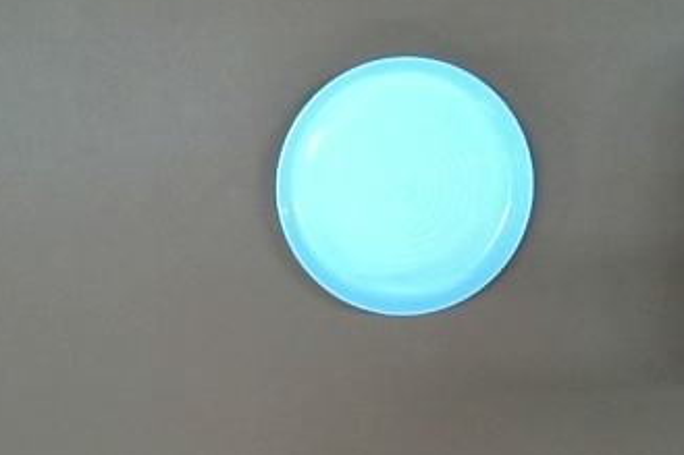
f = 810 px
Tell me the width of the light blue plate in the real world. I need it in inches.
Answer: 7.3
